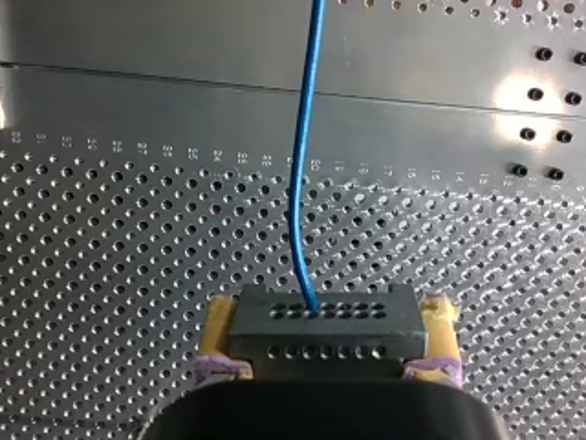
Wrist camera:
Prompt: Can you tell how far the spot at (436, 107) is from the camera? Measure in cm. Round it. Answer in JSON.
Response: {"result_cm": 43}

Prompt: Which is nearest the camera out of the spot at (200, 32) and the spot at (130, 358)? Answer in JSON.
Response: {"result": "spot at (200, 32)"}

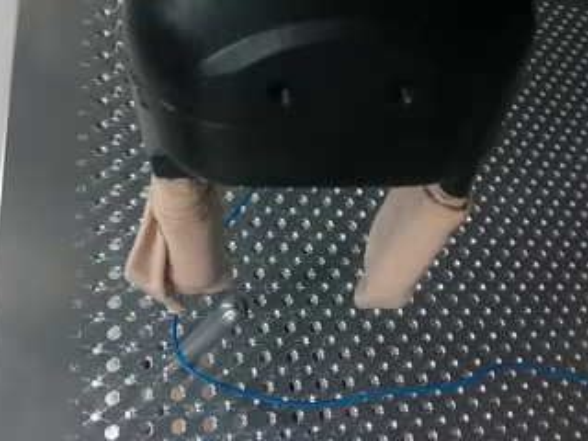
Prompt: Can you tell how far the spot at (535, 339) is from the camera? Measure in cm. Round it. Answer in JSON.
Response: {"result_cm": 46}

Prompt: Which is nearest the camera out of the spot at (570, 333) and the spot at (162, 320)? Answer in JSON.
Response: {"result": "spot at (162, 320)"}

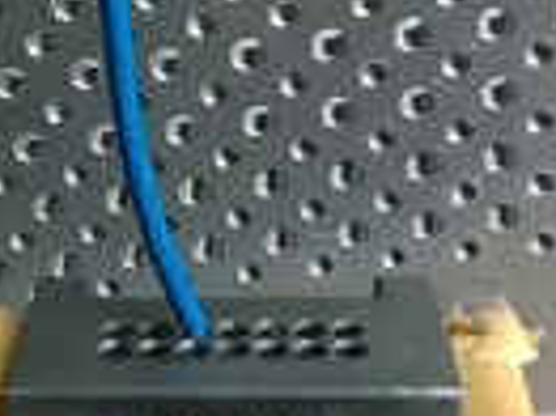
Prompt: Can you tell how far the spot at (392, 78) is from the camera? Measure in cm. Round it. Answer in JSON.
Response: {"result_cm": 32}

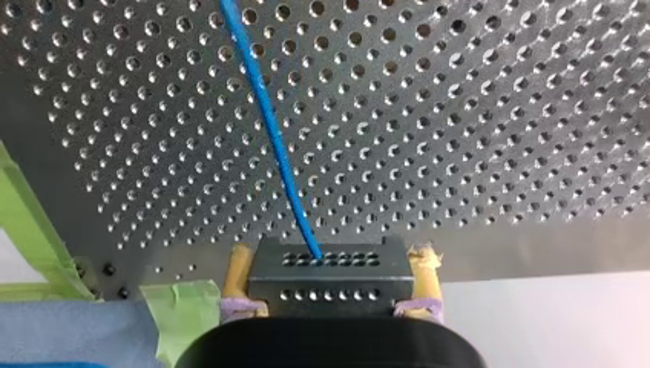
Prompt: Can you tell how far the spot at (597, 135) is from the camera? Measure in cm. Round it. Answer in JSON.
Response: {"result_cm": 31}

